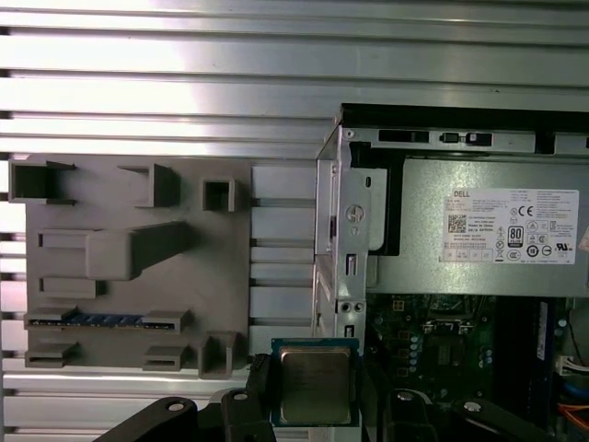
Let me know whether the spot at [58, 220] is farther from the camera than 7.2 inches. (yes/no)

Yes

Tell me how far into the scene the spot at [101, 58] sits, measured from the camera.

13.8 inches

Find the depth of the spot at [209, 151].

14.1 inches

What's the depth of the spot at [196, 155] in this frame?

14.1 inches

Give the depth of the spot at [28, 54] relative to the camera.

13.8 inches

Judging from the image, how far is the spot at [28, 54] from the spot at [260, 152]?

9.6 inches

How far into the scene is the spot at [260, 152], counting from the camera?

14.1 inches

Distance from camera to the spot at [113, 284]: does it exceed 21 inches? (yes/no)

No

